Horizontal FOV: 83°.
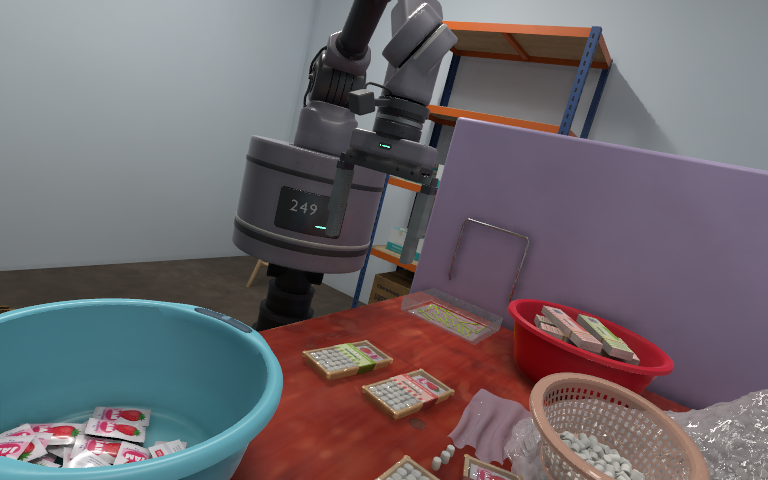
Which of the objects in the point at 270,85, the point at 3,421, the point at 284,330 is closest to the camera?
the point at 3,421

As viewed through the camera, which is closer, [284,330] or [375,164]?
[375,164]

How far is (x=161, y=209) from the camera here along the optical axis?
283.1 centimetres

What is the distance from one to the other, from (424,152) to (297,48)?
10.386 feet

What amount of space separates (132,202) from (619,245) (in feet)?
8.879

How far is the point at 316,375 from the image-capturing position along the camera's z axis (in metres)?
0.639

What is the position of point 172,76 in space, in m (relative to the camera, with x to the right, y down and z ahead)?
(-1.287, -0.995, 2.628)

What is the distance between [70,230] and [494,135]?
97.13 inches

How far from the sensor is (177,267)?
2.899 metres

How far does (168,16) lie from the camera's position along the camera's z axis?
2.506 meters

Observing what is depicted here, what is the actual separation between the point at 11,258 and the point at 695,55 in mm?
3549

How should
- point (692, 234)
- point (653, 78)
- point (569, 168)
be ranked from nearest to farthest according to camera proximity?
point (692, 234) < point (569, 168) < point (653, 78)

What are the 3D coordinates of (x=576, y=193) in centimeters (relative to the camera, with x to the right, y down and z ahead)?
(43.6, -10.5, 97.8)

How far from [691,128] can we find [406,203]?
5.218 feet

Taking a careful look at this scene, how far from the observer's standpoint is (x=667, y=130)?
2091mm

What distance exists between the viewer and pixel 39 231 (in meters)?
2.322

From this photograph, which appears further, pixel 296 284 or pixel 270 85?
pixel 270 85

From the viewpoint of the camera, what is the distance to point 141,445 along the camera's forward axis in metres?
0.427

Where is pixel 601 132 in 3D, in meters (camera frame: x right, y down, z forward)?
(1.133, -0.560, 2.250)

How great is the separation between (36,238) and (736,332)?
295.5 cm

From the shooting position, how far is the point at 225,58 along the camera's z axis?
2865 millimetres

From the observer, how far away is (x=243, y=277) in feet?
9.923

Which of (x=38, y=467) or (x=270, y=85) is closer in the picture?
(x=38, y=467)
